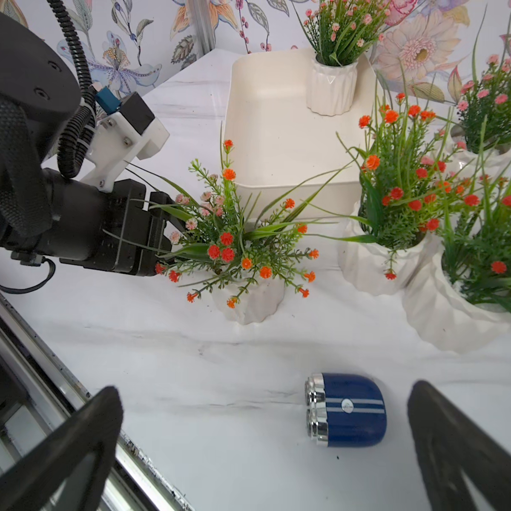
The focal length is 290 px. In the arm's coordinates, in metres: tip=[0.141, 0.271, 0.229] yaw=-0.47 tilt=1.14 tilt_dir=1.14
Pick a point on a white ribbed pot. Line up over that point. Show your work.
White ribbed pot: pixel (453, 323)
Going straight down, the gripper lands at: (284, 461)
Offset right in the image: about 0.168 m
Offset up in the image: about 0.098 m
Image right, in the arm's axes = (cos(yaw), sin(yaw)) = (cos(-0.47), sin(-0.47)) = (0.892, -0.453)
Image up, in the arm's axes = (-sin(yaw), cos(yaw)) = (0.453, 0.892)
Move = offset right * image right + offset up * image up = 0.168 * (0.892, -0.453) + 0.098 * (0.453, 0.892) = (0.194, 0.011) m
New position = tip + move = (0.141, 0.271) + (0.194, 0.011) = (0.335, 0.282) m
Length of the move = sqrt(0.194^2 + 0.011^2) = 0.194 m
Already lined up (within 0.02 m)? 0.194 >= 0.02, so no
